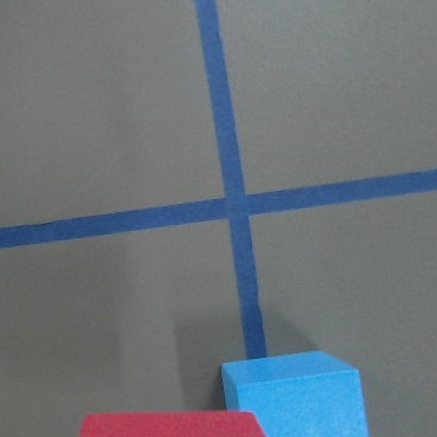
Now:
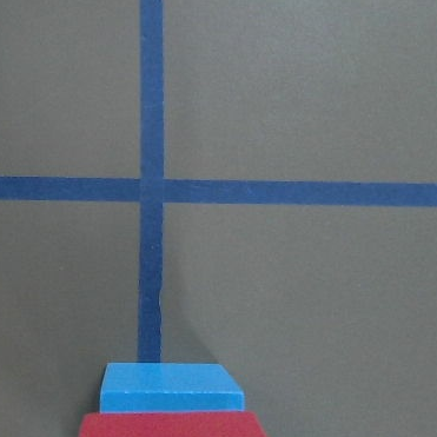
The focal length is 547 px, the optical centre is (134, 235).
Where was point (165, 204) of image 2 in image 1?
[250, 216]
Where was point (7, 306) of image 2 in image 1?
[127, 326]
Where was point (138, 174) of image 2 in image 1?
[223, 194]
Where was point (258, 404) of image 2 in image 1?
[360, 380]
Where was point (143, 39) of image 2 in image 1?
[208, 76]
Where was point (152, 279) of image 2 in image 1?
[249, 284]
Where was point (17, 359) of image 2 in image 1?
[142, 371]
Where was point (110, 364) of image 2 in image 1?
[224, 364]
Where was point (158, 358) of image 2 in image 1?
[265, 353]
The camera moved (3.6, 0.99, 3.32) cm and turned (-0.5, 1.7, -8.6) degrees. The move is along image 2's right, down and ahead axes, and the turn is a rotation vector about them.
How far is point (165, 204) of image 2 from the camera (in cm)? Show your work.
Same point in image 1: (250, 216)
Lens distortion: small
With the camera's turn undone = (250, 216) rotated by (0.5, -1.7, 8.6) degrees = (235, 228)
Disparity in x = 235 - 165 = 70 px
Pixels from centre = 235 - 134 = 101 px
Depth = (focal length * move right - pixels from centre * move ahead) / disparity = (547 * 3.6 - 101 * 3.32) / 70 = (1969.2 - 335.32) / 70 = 1633.88 / 70 = 23.3 cm
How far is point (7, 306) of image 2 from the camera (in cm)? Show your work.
Same point in image 1: (127, 326)
Lens distortion: small
With the camera's turn undone = (127, 326) rotated by (0.5, -1.7, 8.6) degrees = (98, 318)
Disparity in x = 98 - 7 = 91 px
Pixels from centre = 98 - 134 = -36 px
Depth = (focal length * move right - pixels from centre * move ahead) / disparity = (547 * 3.6 - (-36) * 3.32) / 91 = (1969.2 - (-119.52)) / 91 = 2088.72 / 91 = 23.0 cm
